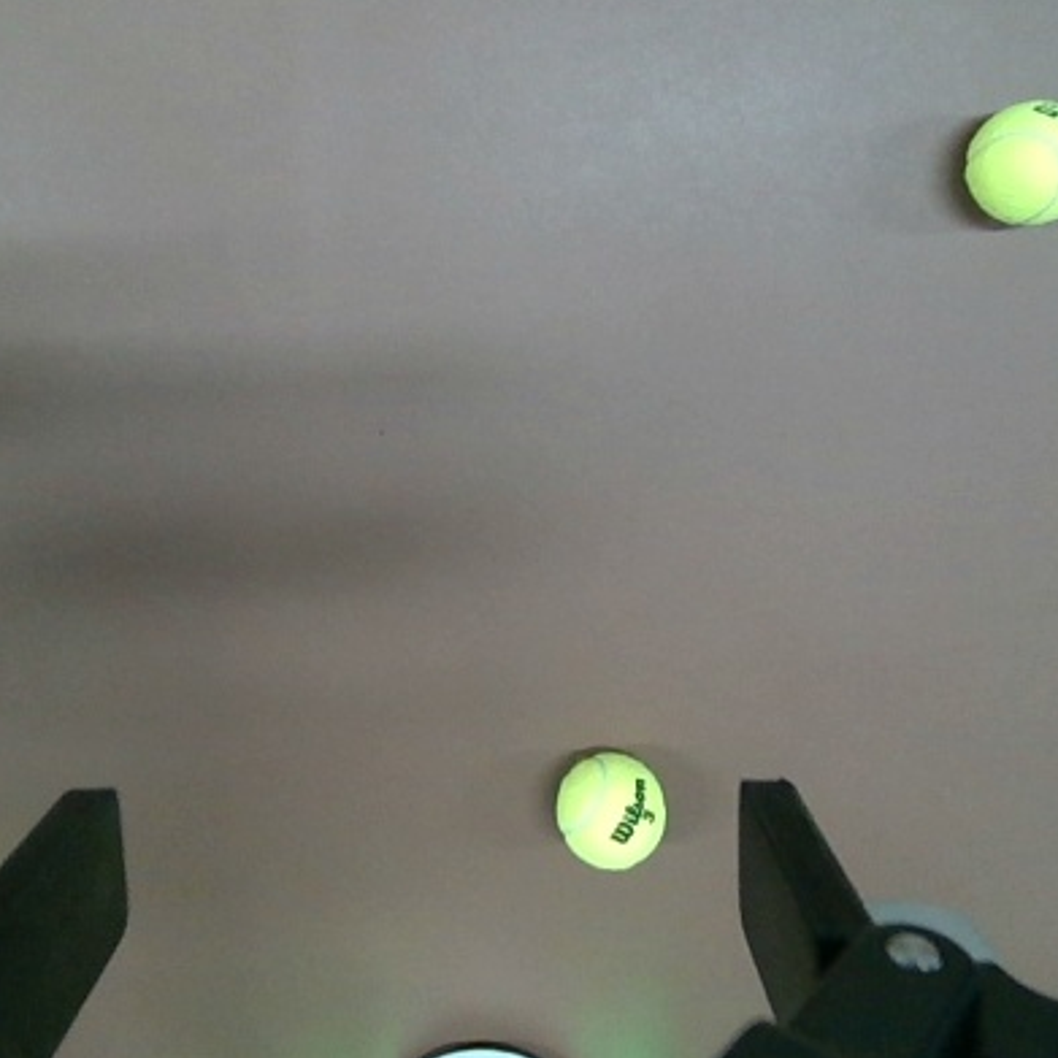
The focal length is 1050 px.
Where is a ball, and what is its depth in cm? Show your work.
Position in the image: (1032, 163)
Opposite edges: (1033, 101), (1033, 223)
Apparent size = 223 - 101 = 122 px
Physical size ≈ 6.4 cm
Depth = focal length × physical size / apparent size = 1050 × 6.4 / 122 = 55.1 cm
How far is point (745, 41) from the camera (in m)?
0.593
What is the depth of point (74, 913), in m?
0.135
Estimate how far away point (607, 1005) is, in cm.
72.3
